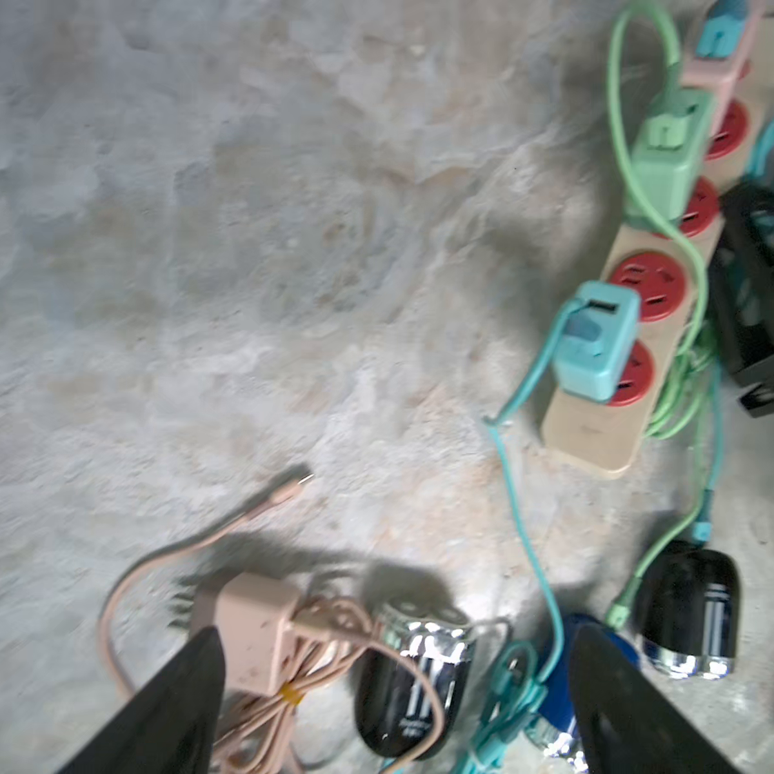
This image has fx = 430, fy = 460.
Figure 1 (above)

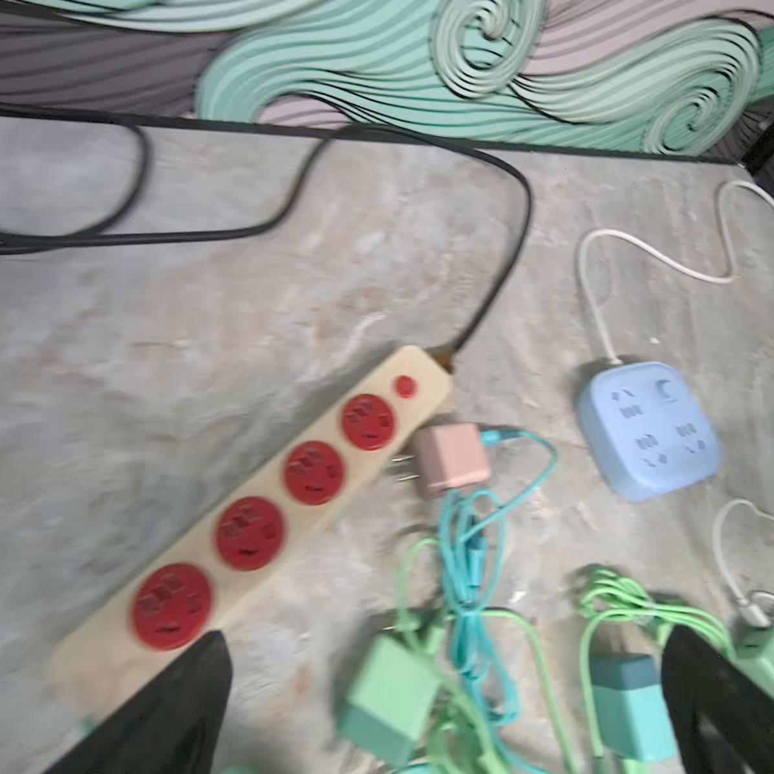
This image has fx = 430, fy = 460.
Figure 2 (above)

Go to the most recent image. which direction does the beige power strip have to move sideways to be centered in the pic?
Right.
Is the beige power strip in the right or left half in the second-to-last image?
Right.
